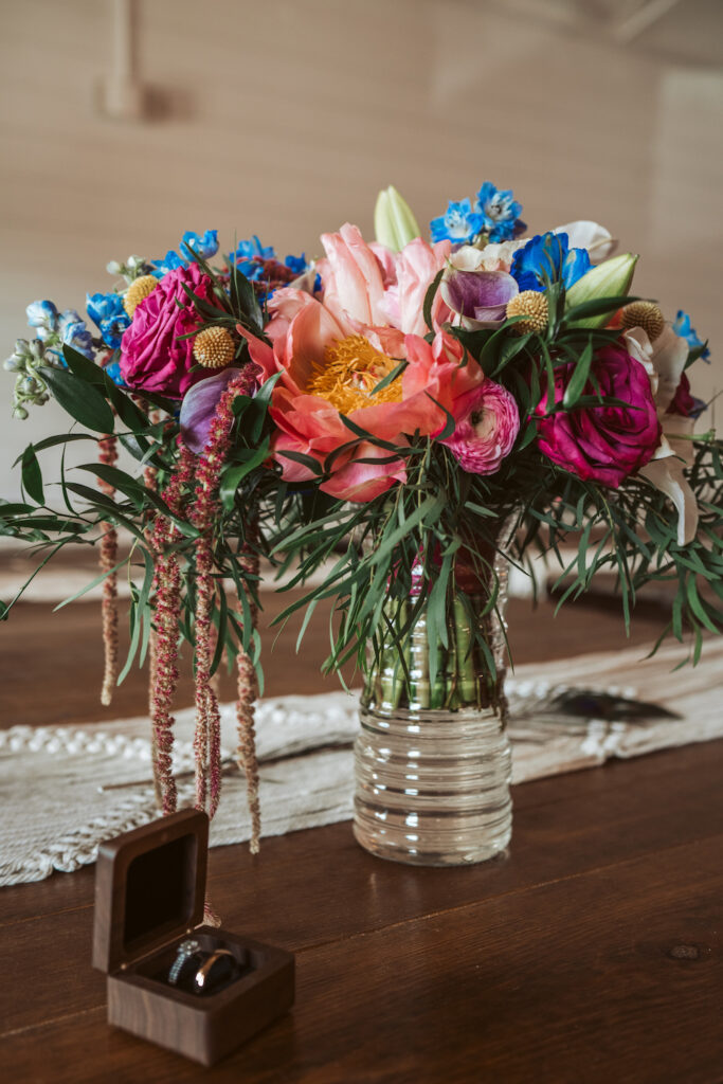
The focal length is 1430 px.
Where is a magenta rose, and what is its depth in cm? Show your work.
Position in the image: (602, 426)
Edge pixels: (577, 475), (633, 358)
Apparent span = sqrt((633 - 577)**2 + (475 - 358)**2) = 130 px
Real span ~ 6.6 cm
Depth = focal length * real span / apparent span = 1430 * 6.6 / 130 = 72.6 cm
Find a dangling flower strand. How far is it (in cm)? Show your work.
Position in the image: (206, 590)
Edge pixels: (199, 808), (245, 365)
Apparent span = sqrt((245 - 199)**2 + (808 - 365)**2) = 445 px
Real span ~ 23.3 cm
Depth = focal length * real span / apparent span = 1430 * 23.3 / 445 = 74.9 cm
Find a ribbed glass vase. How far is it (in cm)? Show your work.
Position in the image: (437, 747)
Edge pixels: (419, 864), (498, 554)
Apparent span = sqrt((498 - 419)**2 + (864 - 554)**2) = 320 px
Real span ~ 19.1 cm
Depth = focal length * real span / apparent span = 1430 * 19.1 / 320 = 85.4 cm
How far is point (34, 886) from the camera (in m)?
0.82
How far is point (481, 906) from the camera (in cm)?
80.0
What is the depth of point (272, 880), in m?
0.83
